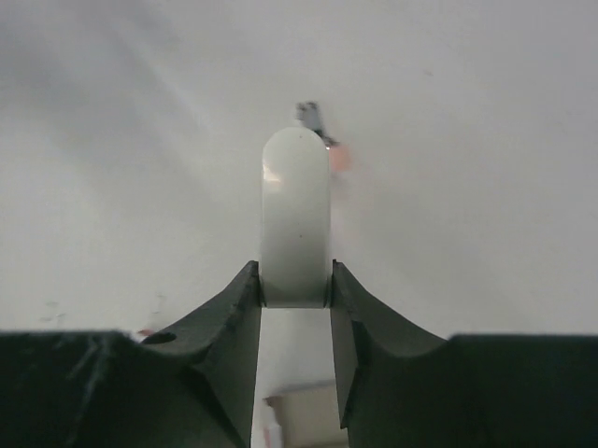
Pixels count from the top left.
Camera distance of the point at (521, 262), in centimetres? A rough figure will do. Around 26 cm.
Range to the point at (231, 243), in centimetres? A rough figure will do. Roughly 28 cm from the viewpoint.
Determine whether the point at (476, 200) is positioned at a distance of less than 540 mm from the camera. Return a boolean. true
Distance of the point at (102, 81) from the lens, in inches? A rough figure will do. 13 in or so.
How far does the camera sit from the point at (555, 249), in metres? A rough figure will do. I'd estimate 0.26 m.
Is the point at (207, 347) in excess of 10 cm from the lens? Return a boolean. false
